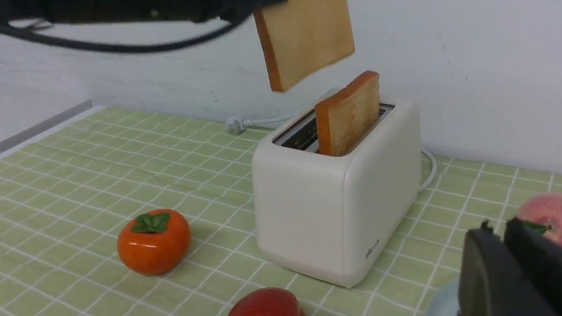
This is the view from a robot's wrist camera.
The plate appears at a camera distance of 0.530 m.
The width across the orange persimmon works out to 0.087 m.
